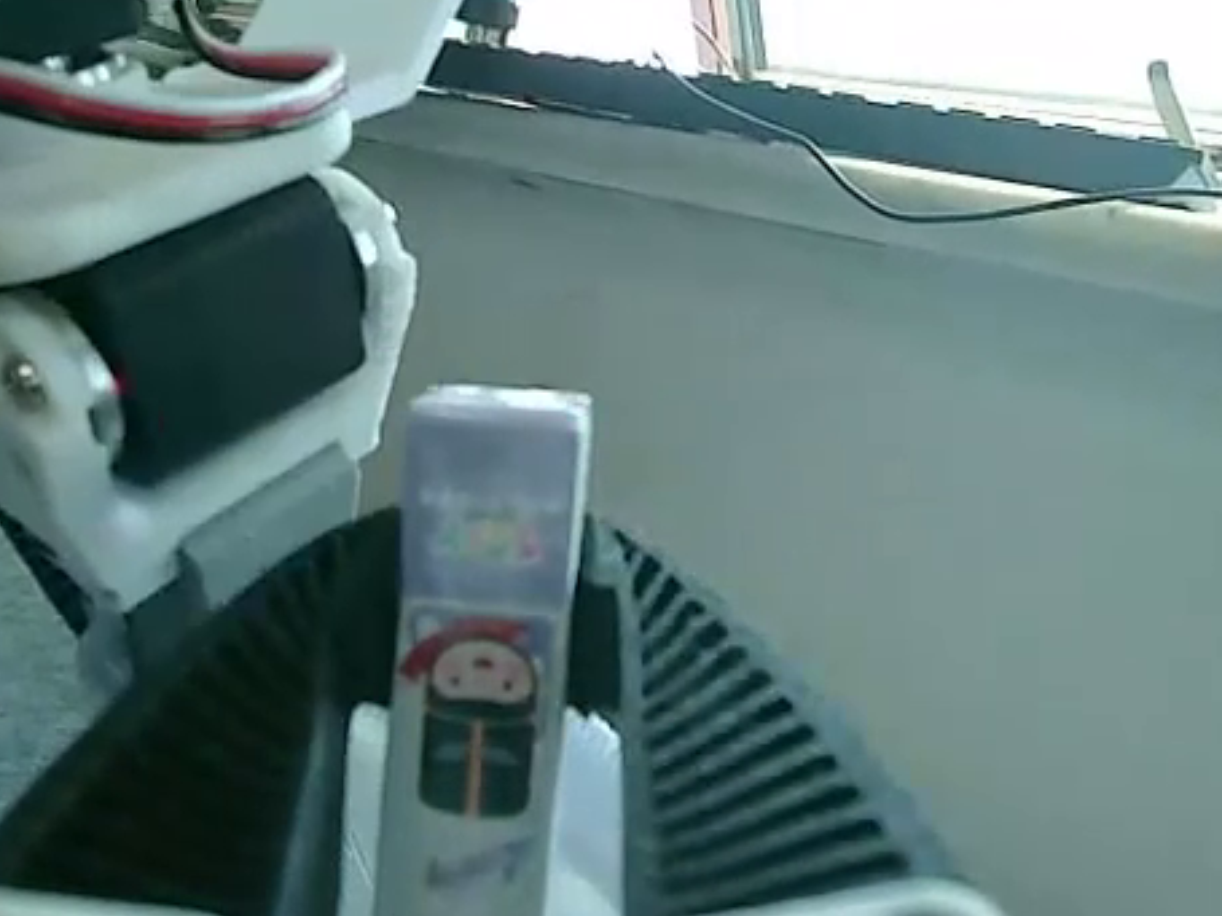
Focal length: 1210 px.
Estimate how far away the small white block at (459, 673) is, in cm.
11.5
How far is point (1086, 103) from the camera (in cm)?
80.8
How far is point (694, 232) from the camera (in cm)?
55.2
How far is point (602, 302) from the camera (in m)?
0.588
